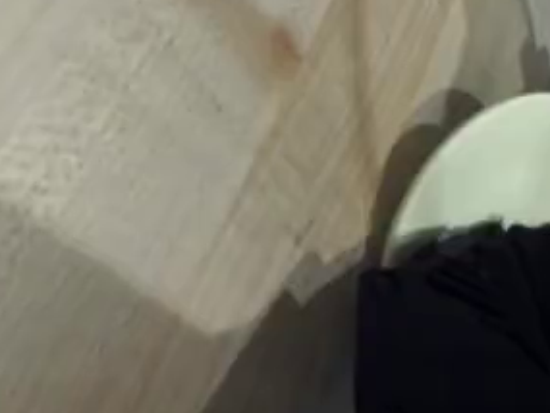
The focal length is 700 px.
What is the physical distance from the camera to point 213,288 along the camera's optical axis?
143 millimetres

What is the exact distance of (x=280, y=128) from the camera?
157 mm

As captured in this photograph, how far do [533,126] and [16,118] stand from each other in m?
0.14

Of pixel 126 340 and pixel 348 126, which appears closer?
pixel 126 340

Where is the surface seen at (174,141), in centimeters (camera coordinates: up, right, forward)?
(1.2, -1.9, 13.4)

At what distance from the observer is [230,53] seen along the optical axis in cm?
14.4

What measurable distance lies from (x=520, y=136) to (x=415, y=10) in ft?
0.16

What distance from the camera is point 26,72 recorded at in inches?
4.38

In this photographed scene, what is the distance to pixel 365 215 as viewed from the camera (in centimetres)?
17.7

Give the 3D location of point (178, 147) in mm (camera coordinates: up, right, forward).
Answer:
(11, -18, 135)

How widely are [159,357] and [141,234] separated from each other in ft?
0.08

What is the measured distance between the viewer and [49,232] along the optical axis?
115 mm

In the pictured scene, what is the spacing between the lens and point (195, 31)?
137mm

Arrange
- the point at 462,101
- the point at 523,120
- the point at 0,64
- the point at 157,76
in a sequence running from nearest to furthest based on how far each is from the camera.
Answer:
the point at 0,64
the point at 157,76
the point at 523,120
the point at 462,101

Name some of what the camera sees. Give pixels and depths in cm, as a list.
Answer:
- cream plate [512,180]: 19.1 cm

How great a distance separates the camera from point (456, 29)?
0.22m

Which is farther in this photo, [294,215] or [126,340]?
[294,215]
